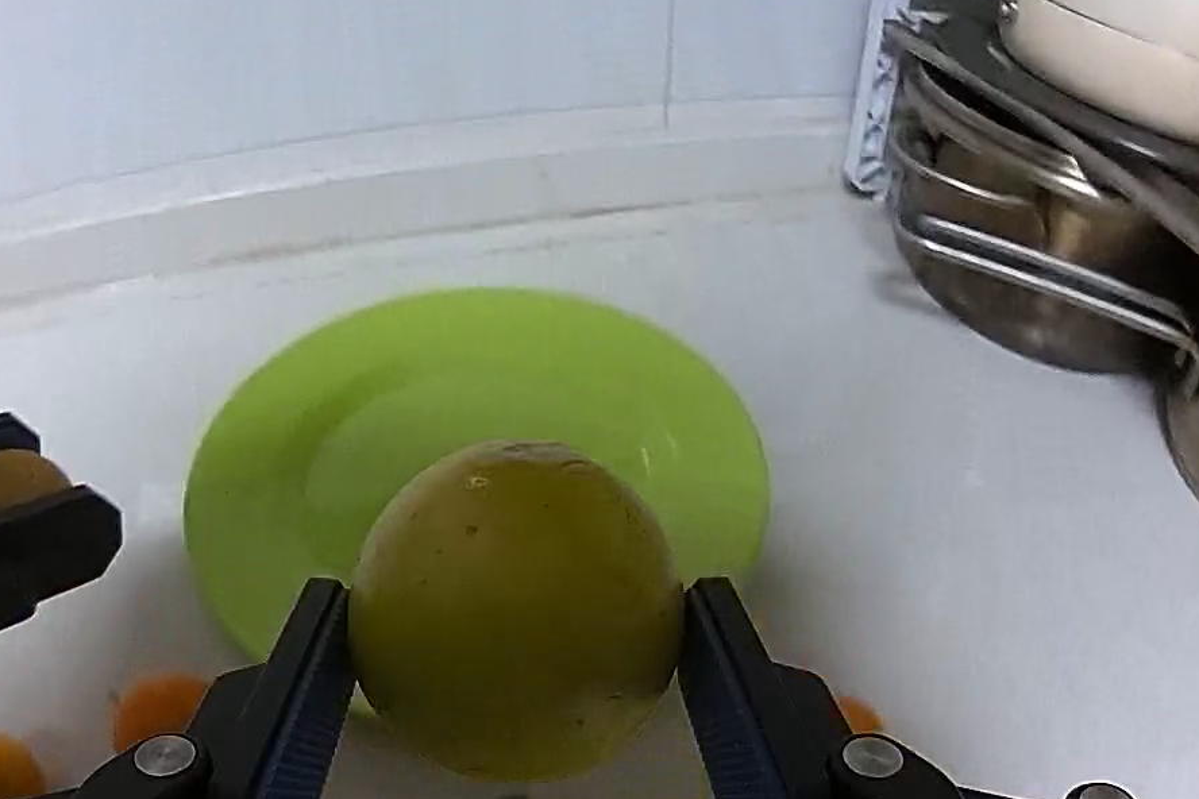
Question: Which side of centre would the green plate at column 313, row 446 appear on in a copy of this photo wrongly mirrored left-to-right once, right or left?
Answer: Right.

Question: Someone ordered these by distance from the lens, farthest first: the large yellow-green round fruit at column 516, row 610, then the orange fruit at column 155, row 702. Is that wrong or correct?
Answer: Wrong.

Question: Counting items across the picture from one side, which side, left or right, should you count from for the orange fruit at column 155, row 702 to be counted before the large yellow-green round fruit at column 516, row 610?
Answer: Left.

Question: To separate the large yellow-green round fruit at column 516, row 610 from the orange fruit at column 155, row 702 by inserting the gripper between them, on which side of the large yellow-green round fruit at column 516, row 610 does it enter in the image, left or right?
Answer: Left.

Question: To stretch a string straight from the camera to one object, which needs the longer string, the orange fruit at column 155, row 702 or the large yellow-green round fruit at column 516, row 610?
Answer: The orange fruit.

